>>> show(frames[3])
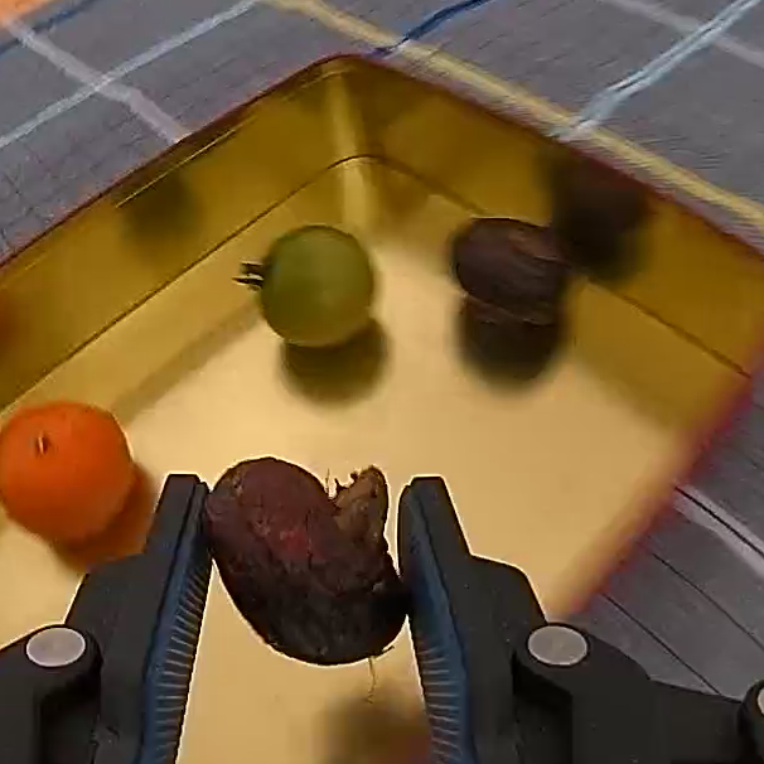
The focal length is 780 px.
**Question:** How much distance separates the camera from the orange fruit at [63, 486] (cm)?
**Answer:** Approx. 19.3 centimetres

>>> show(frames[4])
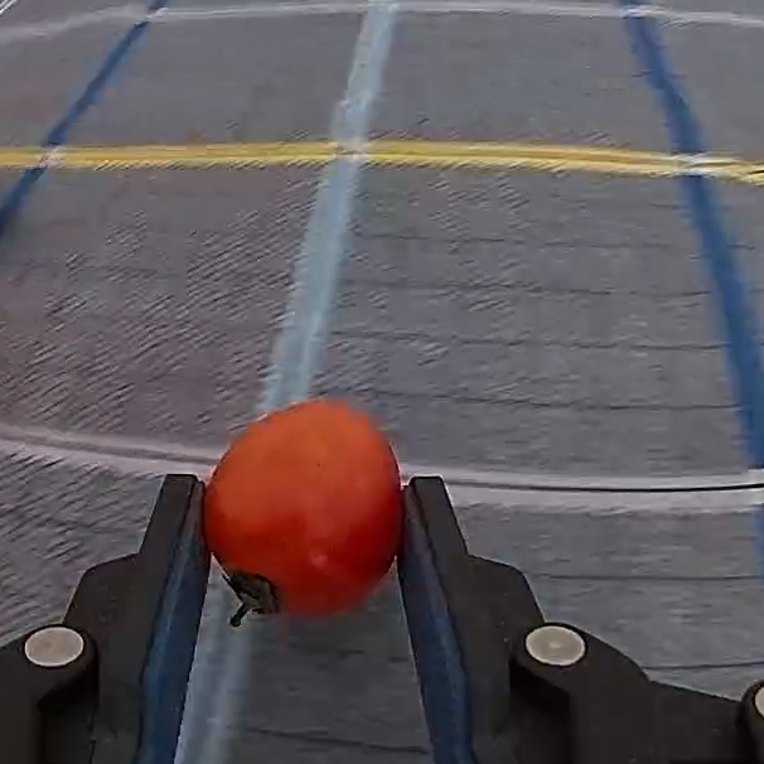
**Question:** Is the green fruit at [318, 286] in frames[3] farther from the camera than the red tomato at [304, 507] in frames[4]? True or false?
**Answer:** True

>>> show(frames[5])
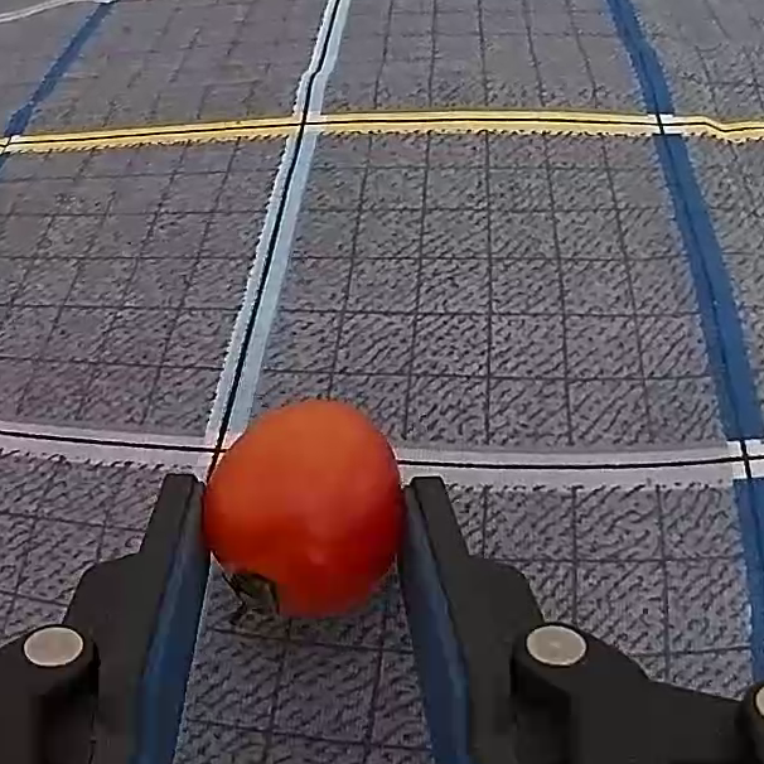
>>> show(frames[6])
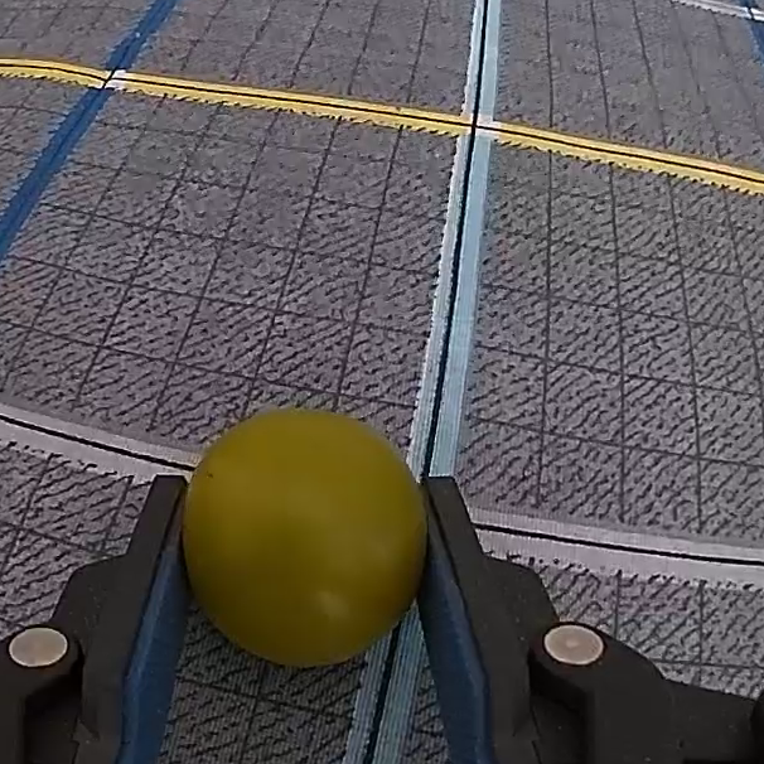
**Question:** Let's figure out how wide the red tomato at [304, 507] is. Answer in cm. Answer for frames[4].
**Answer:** Approx. 2.8 centimetres

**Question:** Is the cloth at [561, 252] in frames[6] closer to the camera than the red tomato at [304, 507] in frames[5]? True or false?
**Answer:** False

